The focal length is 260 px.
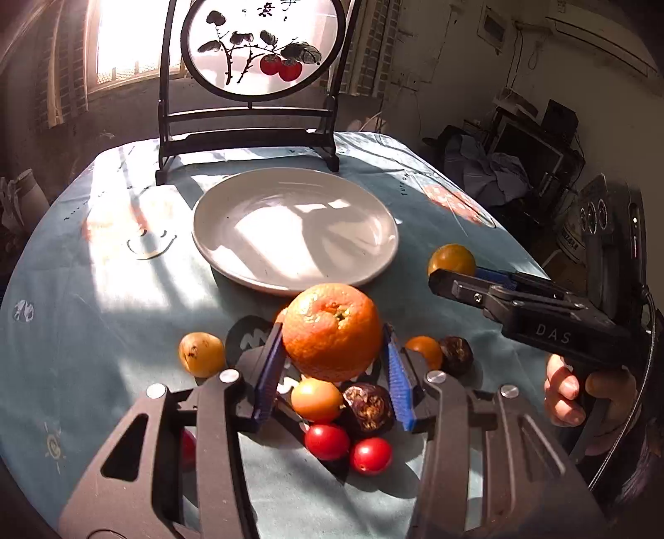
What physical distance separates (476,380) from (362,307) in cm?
19.8

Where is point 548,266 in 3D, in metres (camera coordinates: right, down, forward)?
(1.076, 0.019, 0.930)

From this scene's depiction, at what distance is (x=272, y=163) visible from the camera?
0.471 m

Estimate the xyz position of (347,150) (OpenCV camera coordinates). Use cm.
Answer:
(3.8, -27.7, 58.6)

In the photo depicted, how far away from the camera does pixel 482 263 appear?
0.347m

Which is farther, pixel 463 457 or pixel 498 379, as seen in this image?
pixel 498 379

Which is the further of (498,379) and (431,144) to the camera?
(431,144)

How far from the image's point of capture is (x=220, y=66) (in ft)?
1.097

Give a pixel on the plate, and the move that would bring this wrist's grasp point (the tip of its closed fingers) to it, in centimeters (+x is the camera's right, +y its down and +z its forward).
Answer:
[216, 245], offset (-13.2, -5.5, 14.1)

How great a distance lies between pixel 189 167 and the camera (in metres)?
0.412

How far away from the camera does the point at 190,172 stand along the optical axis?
394 millimetres

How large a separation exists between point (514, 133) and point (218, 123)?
1591mm

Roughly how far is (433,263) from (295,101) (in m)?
1.078

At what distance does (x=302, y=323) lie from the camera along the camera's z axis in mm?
105

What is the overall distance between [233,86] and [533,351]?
64.4cm

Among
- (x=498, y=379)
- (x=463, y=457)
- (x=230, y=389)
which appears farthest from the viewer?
(x=498, y=379)

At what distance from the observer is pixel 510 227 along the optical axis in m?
0.881

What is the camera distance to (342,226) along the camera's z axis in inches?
13.69
